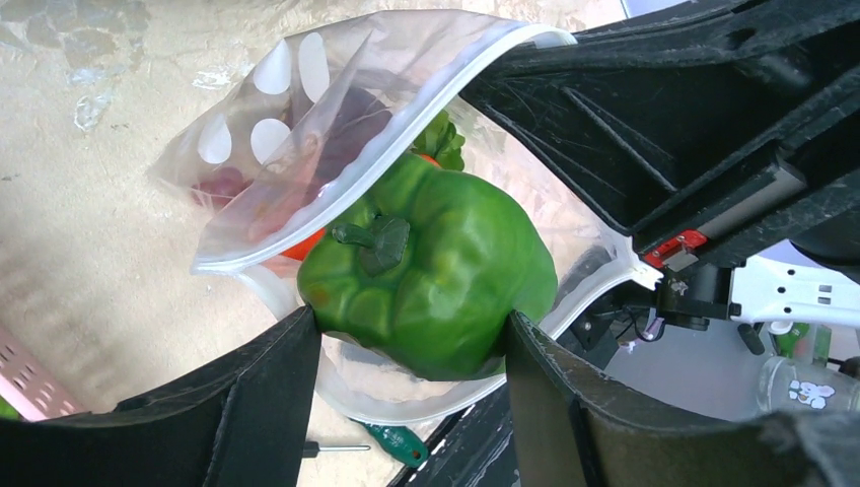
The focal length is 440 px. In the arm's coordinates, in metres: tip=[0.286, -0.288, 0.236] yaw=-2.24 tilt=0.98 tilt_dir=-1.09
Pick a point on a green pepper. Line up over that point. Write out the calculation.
Green pepper: pixel (428, 261)
Going straight down, the gripper lands at: (414, 317)
Gap right in the image: about -0.010 m, ignoring height (the point only appears right of the landing spot because of the viewpoint)
Gap up in the image: about 0.019 m
Image right, in the arm's axes = (cos(yaw), sin(yaw)) = (cos(-2.24), sin(-2.24)) = (-0.620, -0.784)
Image up, in the arm's axes = (-sin(yaw), cos(yaw)) = (0.784, -0.620)
Move = gap right * image right + gap up * image up = -0.010 * (-0.620, -0.784) + 0.019 * (0.784, -0.620) = (0.021, -0.004) m
Goal = tip + move = (0.286, -0.288) + (0.021, -0.004) = (0.307, -0.292) m
Length of the move = sqrt(0.021^2 + (-0.004)^2) = 0.021 m
Already lined up (within 0.02 m)? 0.021 >= 0.02, so no
